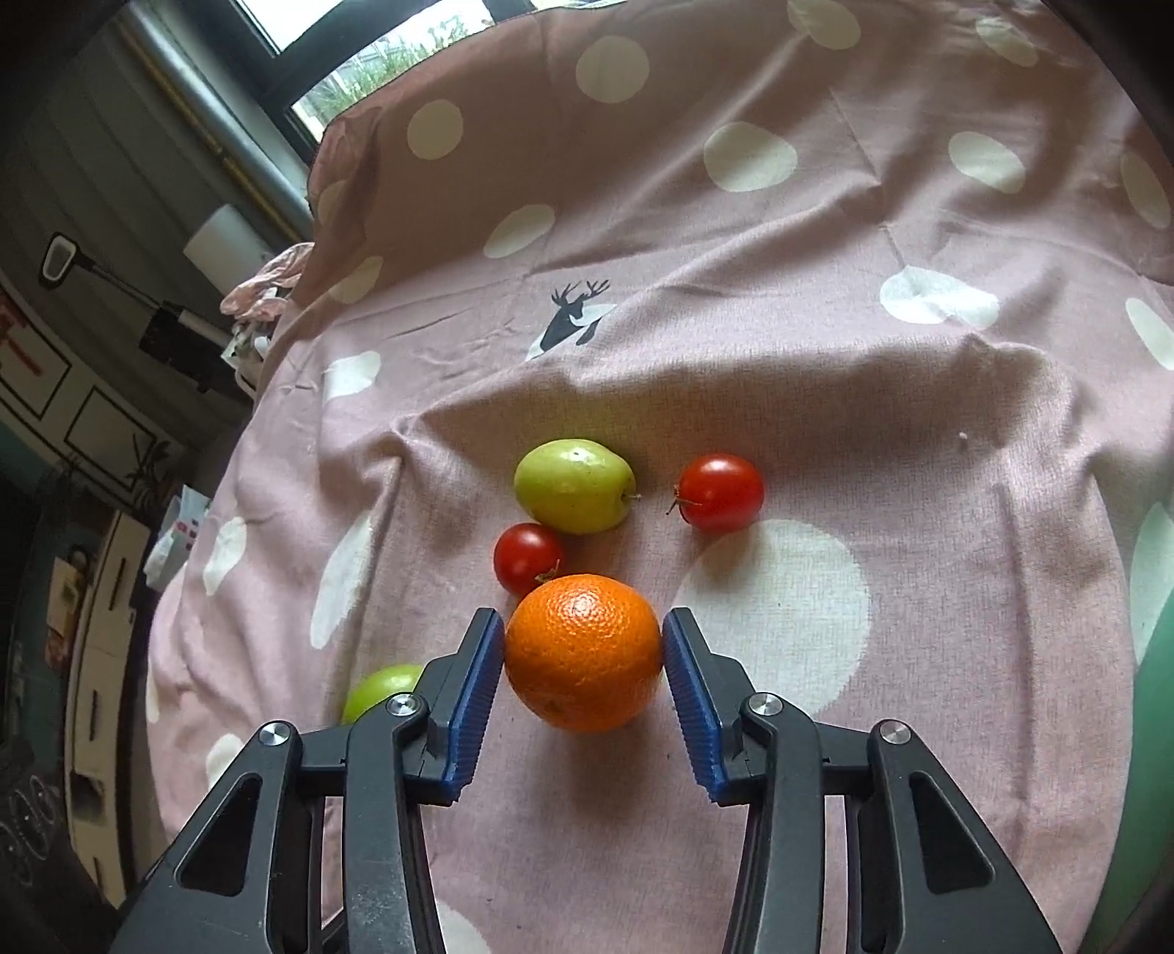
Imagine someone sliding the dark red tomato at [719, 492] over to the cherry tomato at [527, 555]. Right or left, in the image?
Left
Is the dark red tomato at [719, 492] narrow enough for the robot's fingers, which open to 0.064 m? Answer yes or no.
Yes
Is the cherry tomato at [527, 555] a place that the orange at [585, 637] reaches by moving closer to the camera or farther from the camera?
Farther
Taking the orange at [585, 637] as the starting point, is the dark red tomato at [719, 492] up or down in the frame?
Up
